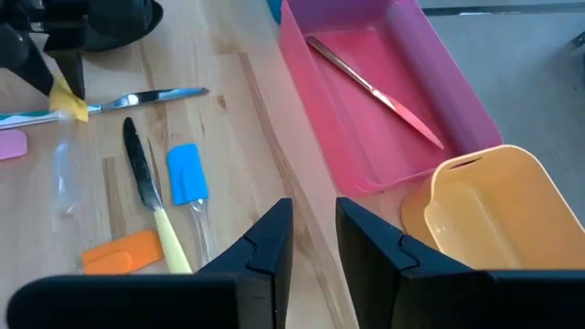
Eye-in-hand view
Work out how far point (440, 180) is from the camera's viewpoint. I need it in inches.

It's about 13.2 inches away.

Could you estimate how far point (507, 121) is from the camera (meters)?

The camera is 1.691 meters from point (507, 121).

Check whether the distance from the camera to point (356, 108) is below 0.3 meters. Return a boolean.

false

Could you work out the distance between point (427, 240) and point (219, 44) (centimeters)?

32.5 centimeters or so.

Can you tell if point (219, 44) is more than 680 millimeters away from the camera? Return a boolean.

false

